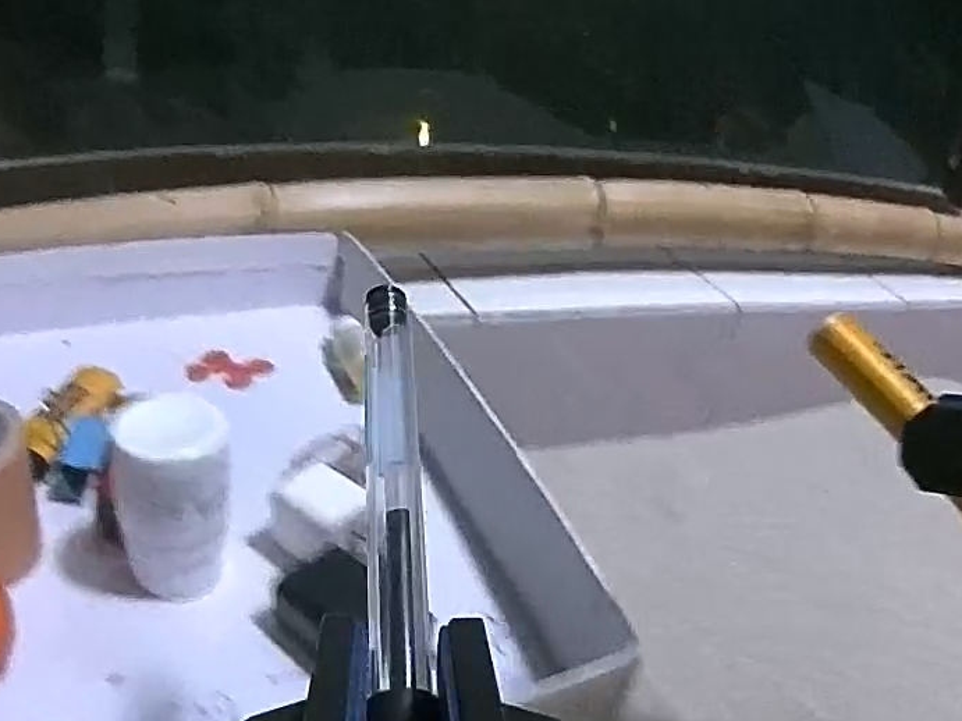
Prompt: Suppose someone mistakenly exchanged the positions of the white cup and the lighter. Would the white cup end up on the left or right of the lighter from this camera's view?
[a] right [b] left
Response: a

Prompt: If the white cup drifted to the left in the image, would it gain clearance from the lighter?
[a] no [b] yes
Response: b

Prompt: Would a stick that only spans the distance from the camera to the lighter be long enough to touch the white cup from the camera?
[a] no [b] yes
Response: a

